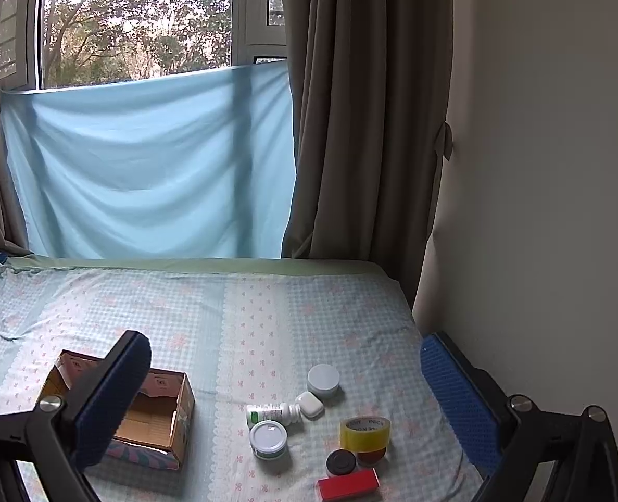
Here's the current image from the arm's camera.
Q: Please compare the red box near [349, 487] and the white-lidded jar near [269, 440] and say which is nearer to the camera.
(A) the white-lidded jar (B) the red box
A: B
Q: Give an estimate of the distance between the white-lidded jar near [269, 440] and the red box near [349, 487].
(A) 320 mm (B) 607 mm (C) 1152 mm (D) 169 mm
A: D
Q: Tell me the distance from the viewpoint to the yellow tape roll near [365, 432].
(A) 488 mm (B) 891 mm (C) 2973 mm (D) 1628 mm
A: A
